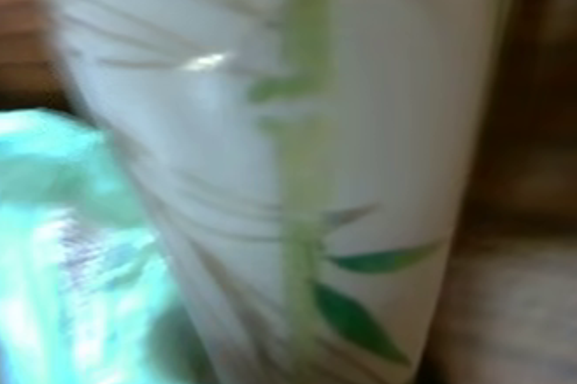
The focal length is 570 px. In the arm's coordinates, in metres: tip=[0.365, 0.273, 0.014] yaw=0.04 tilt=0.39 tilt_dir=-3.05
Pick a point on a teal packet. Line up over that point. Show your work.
Teal packet: pixel (99, 379)
Going straight down, the gripper lands at: (376, 277)
Error right in the image ≈ -0.048 m
Error up in the image ≈ -0.020 m
Image right, in the arm's axes = (cos(yaw), sin(yaw)) = (cos(0.04), sin(0.04)) = (0.999, 0.040)
Image up, in the arm's axes = (-sin(yaw), cos(yaw)) = (-0.040, 0.999)
Move = error right × image right + error up × image up = -0.048 × (0.999, 0.040) + (-0.020) × (-0.040, 0.999) = (-0.047, -0.022) m
Target = tip + move = (0.365, 0.273) + (-0.047, -0.022) = (0.318, 0.251) m
Distance to move = √((-0.047)² + (-0.022)²) = 0.052 m
Lined up already (within 0.02 m)? 0.052 ≥ 0.02, so no
